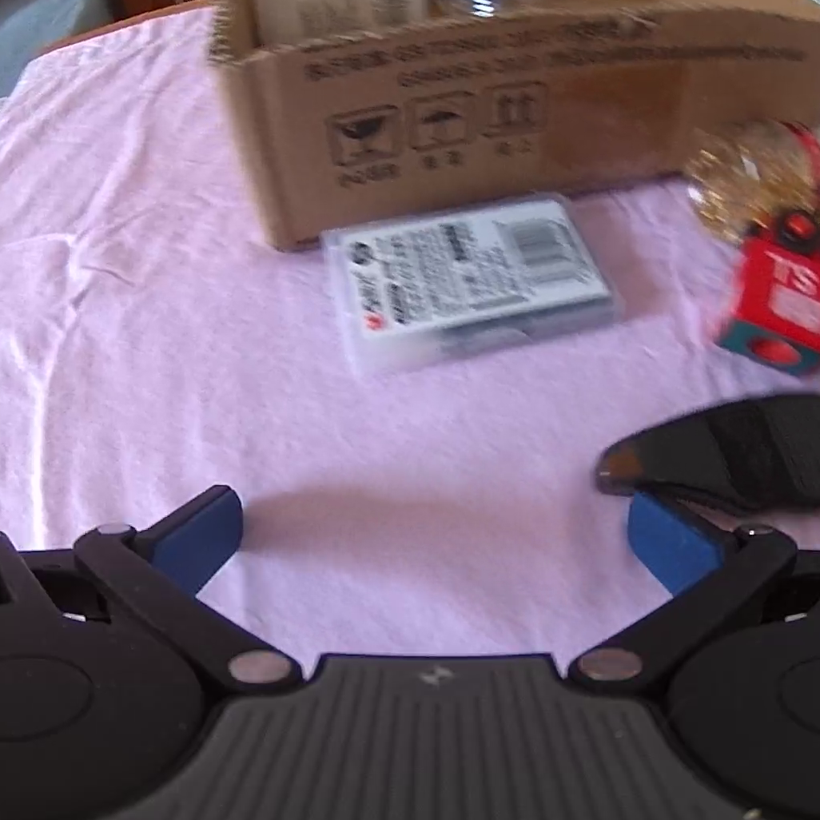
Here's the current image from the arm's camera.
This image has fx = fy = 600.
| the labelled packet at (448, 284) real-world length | 0.084 meters |
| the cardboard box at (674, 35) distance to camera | 0.168 meters |
